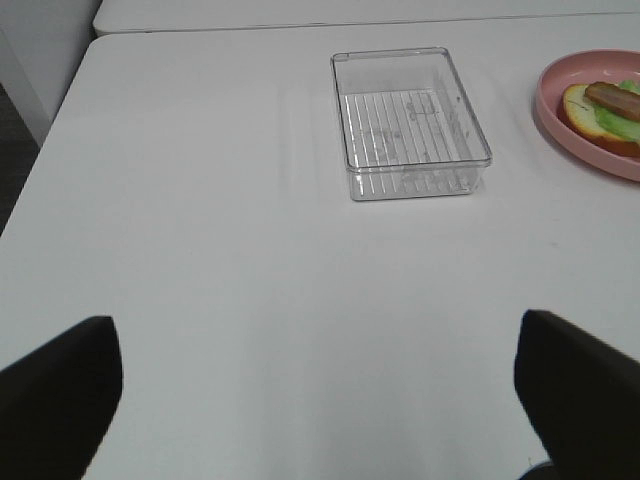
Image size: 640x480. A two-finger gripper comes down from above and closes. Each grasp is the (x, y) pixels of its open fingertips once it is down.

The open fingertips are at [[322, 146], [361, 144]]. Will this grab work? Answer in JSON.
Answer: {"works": true}

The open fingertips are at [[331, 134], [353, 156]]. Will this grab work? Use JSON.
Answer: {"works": false, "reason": "finger_hits_object"}

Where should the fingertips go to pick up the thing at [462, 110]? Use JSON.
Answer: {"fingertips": [[433, 114], [480, 115]]}

